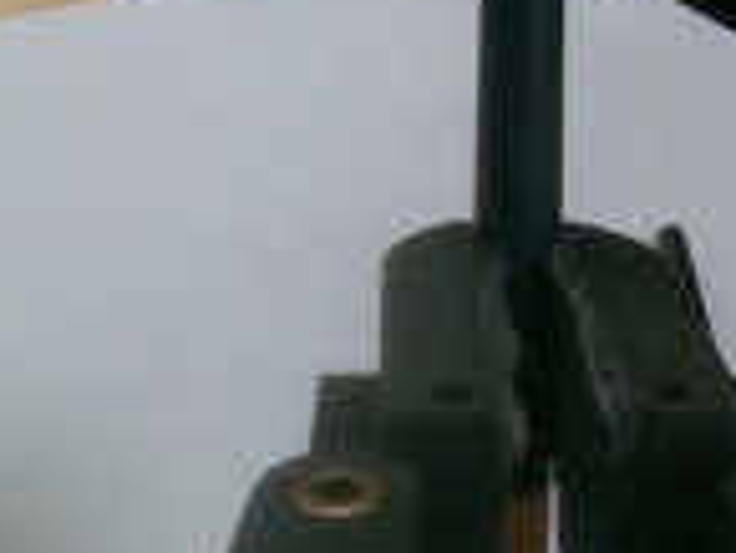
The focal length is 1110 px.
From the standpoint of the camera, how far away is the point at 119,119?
1.329 feet

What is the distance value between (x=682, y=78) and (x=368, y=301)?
26.5cm

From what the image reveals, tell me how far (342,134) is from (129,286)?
127 mm

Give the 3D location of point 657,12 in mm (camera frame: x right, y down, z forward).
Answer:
(161, -146, 600)

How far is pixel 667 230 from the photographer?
0.414 metres

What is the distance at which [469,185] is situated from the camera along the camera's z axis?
422 mm

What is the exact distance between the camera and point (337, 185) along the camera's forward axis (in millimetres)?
403

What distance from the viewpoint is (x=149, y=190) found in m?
0.376

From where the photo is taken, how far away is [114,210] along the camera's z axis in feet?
1.195

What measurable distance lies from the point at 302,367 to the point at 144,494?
2.58 inches

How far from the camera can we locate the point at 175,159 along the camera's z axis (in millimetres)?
394

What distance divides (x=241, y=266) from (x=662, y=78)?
27.6cm

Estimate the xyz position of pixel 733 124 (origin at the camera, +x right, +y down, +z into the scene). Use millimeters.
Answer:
(174, -72, 514)

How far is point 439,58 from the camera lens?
0.501 meters

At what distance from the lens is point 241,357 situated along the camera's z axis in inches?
12.71

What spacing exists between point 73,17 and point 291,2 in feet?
0.339

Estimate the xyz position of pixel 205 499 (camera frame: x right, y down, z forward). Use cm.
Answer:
(-4.1, 5.6, 28.2)

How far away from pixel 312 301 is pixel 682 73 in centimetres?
28.4
